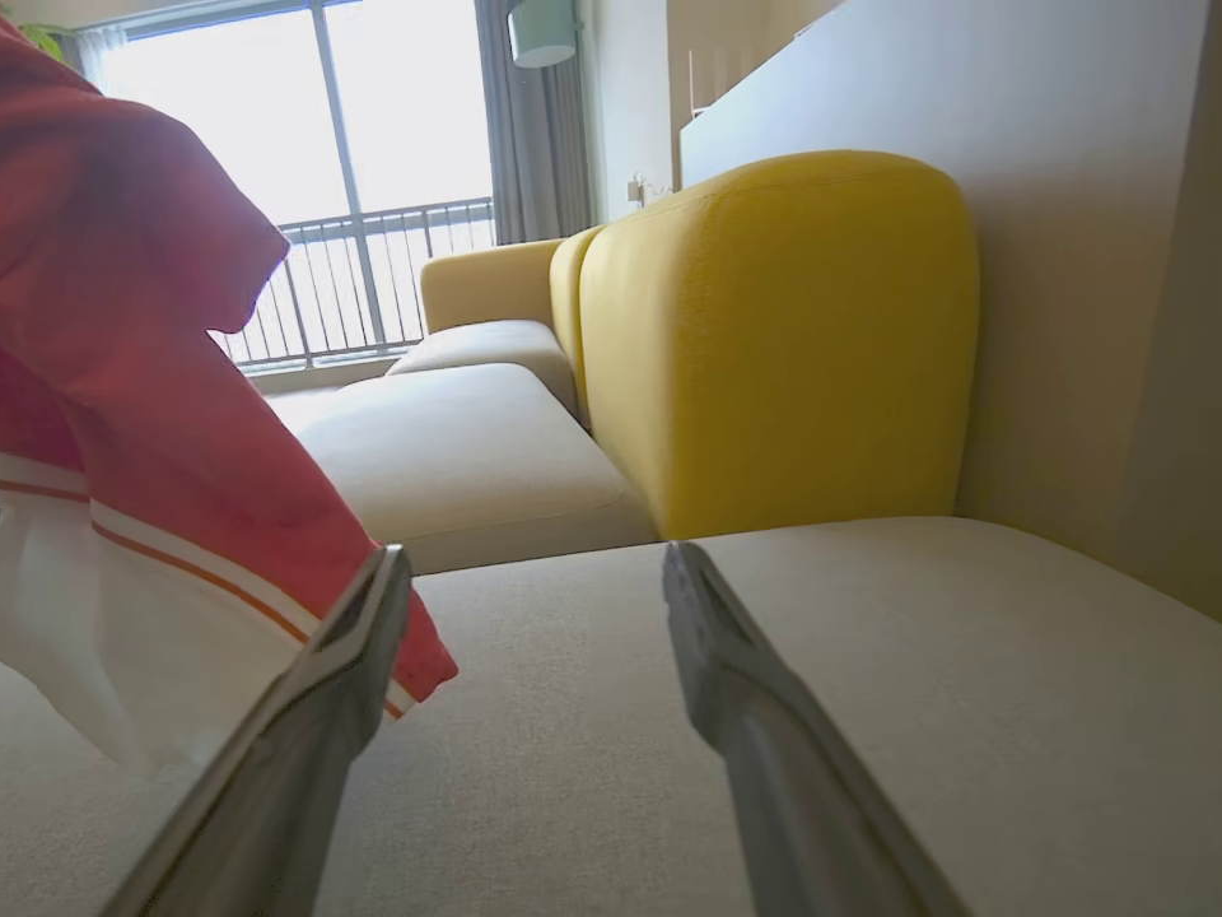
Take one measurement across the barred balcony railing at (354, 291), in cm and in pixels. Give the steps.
Physical span ≈ 72.6 cm
Edge pixels: (344, 216), (363, 354)
Apparent span = √((363 - 344)² + (354 - 216)²) = 139 px
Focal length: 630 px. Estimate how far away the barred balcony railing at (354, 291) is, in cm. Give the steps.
Depth = focal length · physical span / apparent span = 630 · 72.6 / 139 = 329.1 cm
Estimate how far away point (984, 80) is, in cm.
55.1
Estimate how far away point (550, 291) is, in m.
2.519
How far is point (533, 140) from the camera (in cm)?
309.0
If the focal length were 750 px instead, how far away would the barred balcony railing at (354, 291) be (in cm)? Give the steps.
Depth = focal length · physical span / apparent span = 750 · 72.6 / 139 = 391.7 cm
